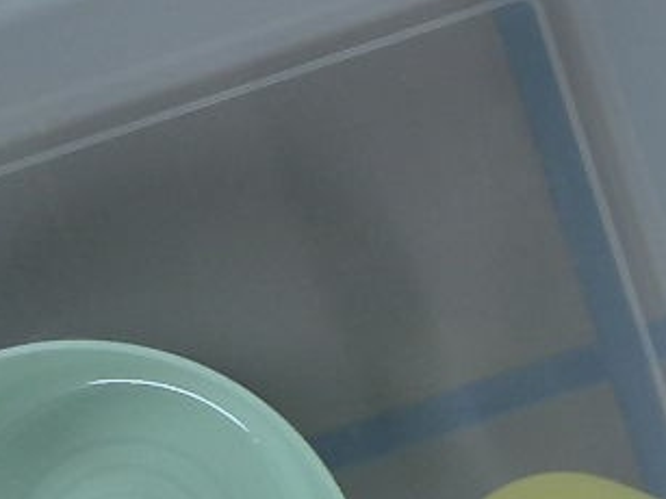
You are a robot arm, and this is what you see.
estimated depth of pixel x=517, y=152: 24.7 centimeters
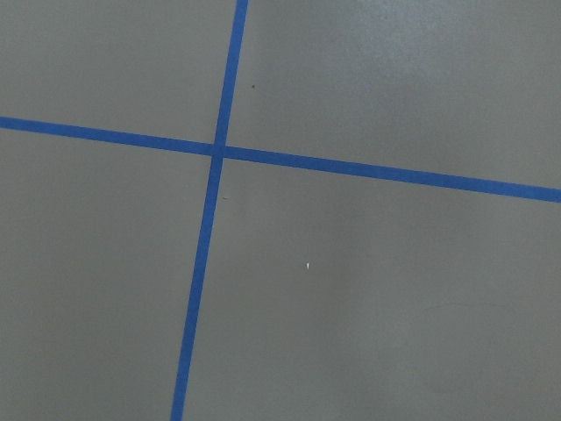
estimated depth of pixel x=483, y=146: 31.1 centimeters
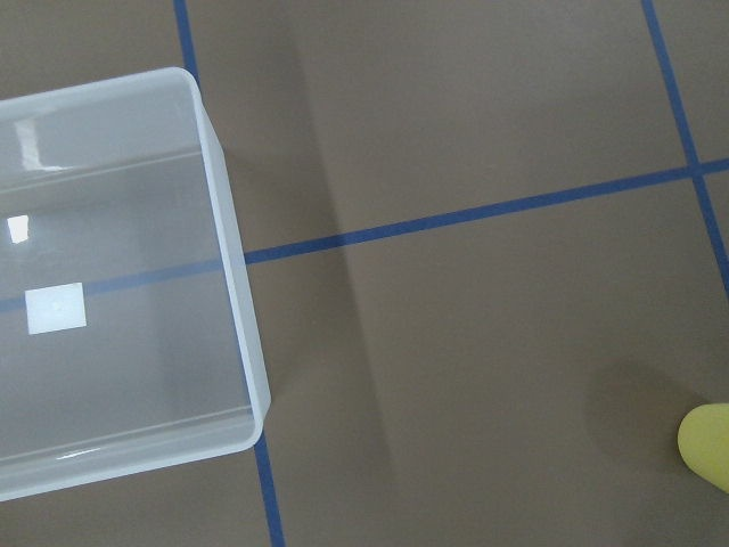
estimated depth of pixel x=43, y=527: 39.6 centimeters
